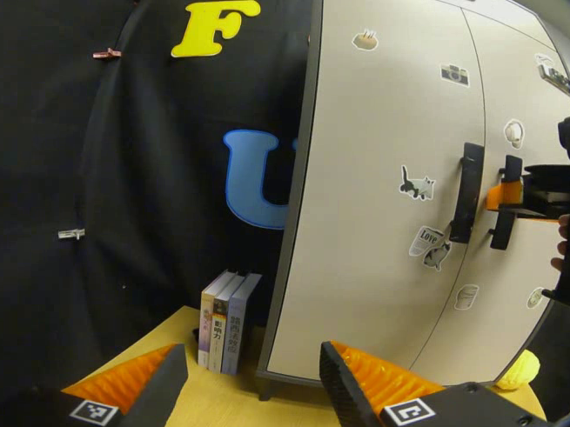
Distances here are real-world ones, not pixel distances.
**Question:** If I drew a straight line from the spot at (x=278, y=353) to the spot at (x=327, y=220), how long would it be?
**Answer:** It's about 10.2 inches.

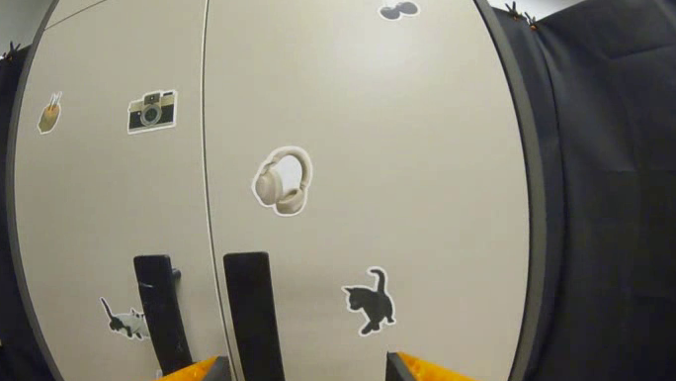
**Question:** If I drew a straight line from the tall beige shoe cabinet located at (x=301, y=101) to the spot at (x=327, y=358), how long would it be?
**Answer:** It's about 8.6 inches.

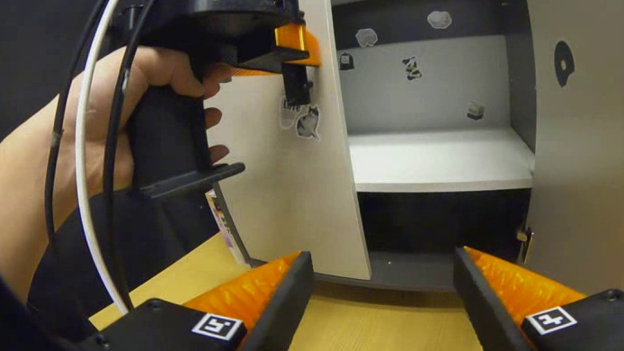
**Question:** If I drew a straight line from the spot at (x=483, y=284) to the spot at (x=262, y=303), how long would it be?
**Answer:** It's about 3.7 inches.

